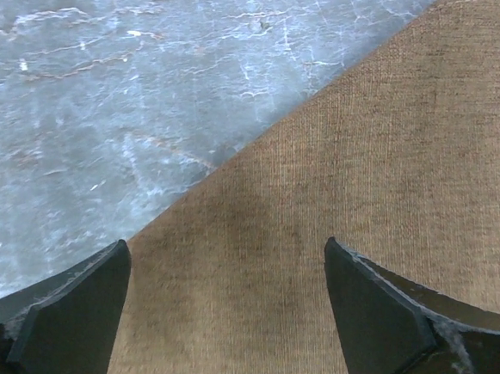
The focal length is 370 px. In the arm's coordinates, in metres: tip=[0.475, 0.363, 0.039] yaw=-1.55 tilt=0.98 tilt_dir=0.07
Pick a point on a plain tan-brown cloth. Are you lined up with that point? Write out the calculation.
Plain tan-brown cloth: at (431, 162)
Going straight down, the gripper lands at: (231, 248)
Offset right in the picture ~ 0.092 m
Offset up in the picture ~ 0.038 m
Picture right, in the arm's axes = (cos(yaw), sin(yaw)) = (cos(-1.55), sin(-1.55)) = (0.021, -1.000)
Picture up, in the arm's axes = (-sin(yaw), cos(yaw)) = (1.000, 0.021)
Move = offset right * picture right + offset up * picture up = 0.092 * (0.021, -1.000) + 0.038 * (1.000, 0.021) = (0.040, -0.091) m
Goal = tip + move = (0.475, 0.363) + (0.040, -0.091) = (0.515, 0.272) m
Distance to move = sqrt(0.040**2 + (-0.091)**2) = 0.099 m
Lined up (within 0.02 m)? 0.099 >= 0.02, so no
